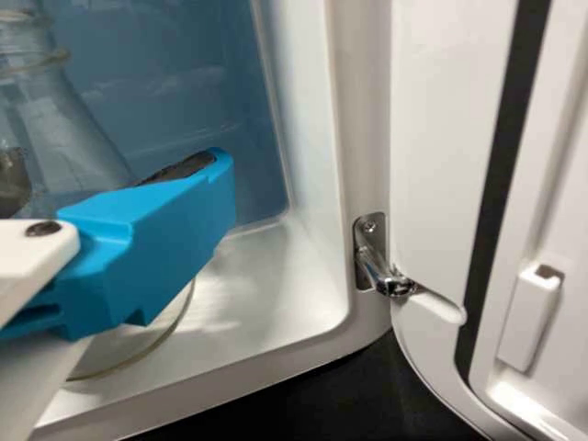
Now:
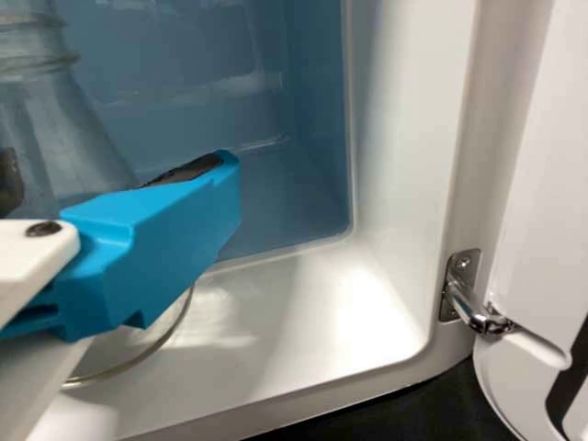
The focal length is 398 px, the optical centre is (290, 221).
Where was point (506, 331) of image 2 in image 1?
[411, 291]
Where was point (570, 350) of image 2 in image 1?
[463, 304]
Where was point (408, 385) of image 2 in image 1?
[339, 357]
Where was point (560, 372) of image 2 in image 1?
[460, 328]
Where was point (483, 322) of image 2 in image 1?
[386, 283]
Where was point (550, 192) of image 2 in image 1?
[421, 146]
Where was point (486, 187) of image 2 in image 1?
[373, 148]
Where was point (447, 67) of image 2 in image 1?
[318, 27]
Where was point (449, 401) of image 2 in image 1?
[378, 369]
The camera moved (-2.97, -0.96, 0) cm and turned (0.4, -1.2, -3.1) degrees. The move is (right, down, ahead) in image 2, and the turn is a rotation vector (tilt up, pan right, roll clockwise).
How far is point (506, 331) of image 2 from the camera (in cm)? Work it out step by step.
In image 1: (411, 291)
Lens distortion: small
Without the rotation = (411, 291) rotated by (-0.4, 1.2, 3.1) degrees = (416, 301)
Shift in x = 416 - 506 = -90 px
Pixels from centre = 416 - 290 = 126 px
Depth = (focal length * move right - pixels from centre * move ahead) / shift = (398 * (-2.97) - 126 * 0) / (-90) = (-1182.06 - 0) / (-90) = -1182.06 / (-90) = 13.1 cm
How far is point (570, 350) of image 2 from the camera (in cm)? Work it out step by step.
In image 1: (463, 304)
Lens distortion: small
Without the rotation = (463, 304) rotated by (-0.4, 1.2, 3.1) degrees = (468, 317)
Shift in x = 468 - 570 = -102 px
Pixels from centre = 468 - 290 = 178 px
Depth = (focal length * move right - pixels from centre * move ahead) / shift = (398 * (-2.97) - 178 * 0) / (-102) = (-1182.06 - 0) / (-102) = -1182.06 / (-102) = 11.6 cm
